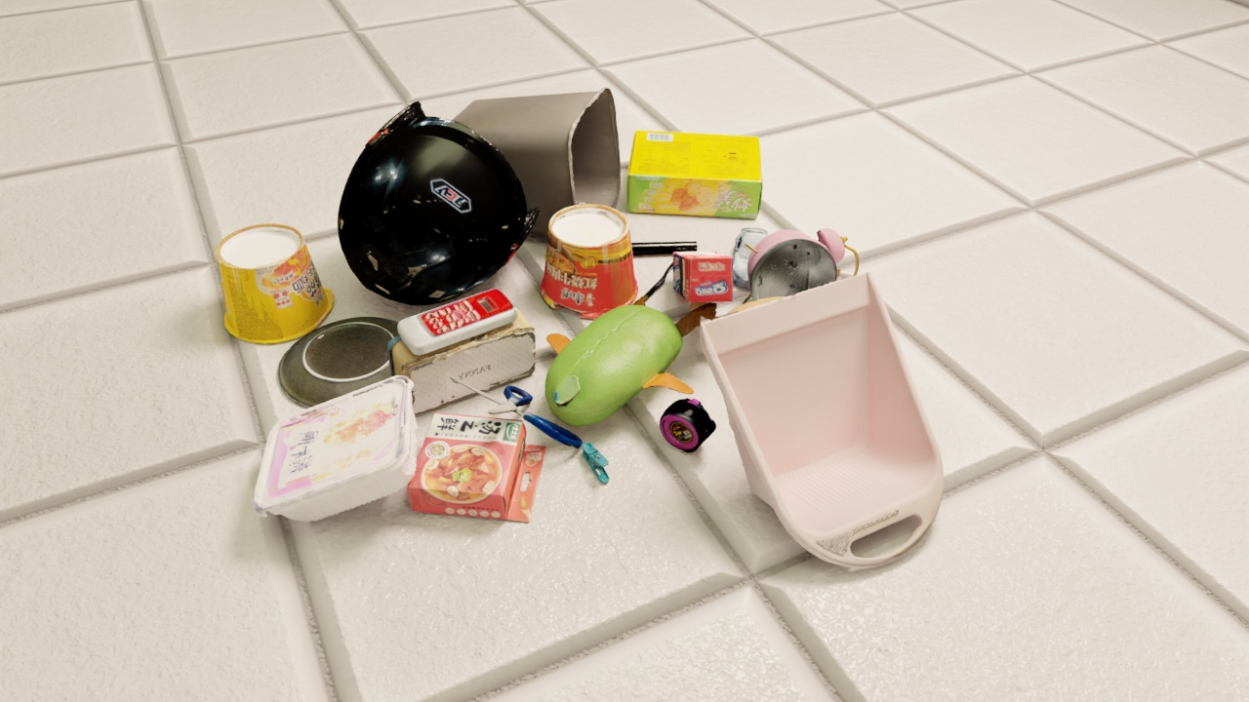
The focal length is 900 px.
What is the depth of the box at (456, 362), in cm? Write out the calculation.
Edges: (394, 374), (535, 340)
Actual size ≈ 17.3 cm
Size in the image = √((535 - 394)² + (374 - 340)²) = 145 px
Distance = focal length × actual size / size in the image = 900 × 17.3 / 145 = 107.4 cm
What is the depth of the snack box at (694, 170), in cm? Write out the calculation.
Edges: (628, 170), (761, 178)
Actual size ≈ 21.5 cm
Size in the image = √((761 - 628)² + (178 - 170)²) = 133 px
Distance = focal length × actual size / size in the image = 900 × 21.5 / 133 = 145.5 cm
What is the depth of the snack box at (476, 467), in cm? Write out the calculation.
Edges: (416, 467), (541, 467)
Actual size ≈ 13.6 cm
Size in the image = 541 - 416 = 125 px
Distance = focal length × actual size / size in the image = 900 × 13.6 / 125 = 97.9 cm
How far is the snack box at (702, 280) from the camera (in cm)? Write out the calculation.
Edges: (672, 276), (732, 276)
Actual size ≈ 7.7 cm
Size in the image = 732 - 672 = 60 px
Distance = focal length × actual size / size in the image = 900 × 7.7 / 60 = 115.5 cm
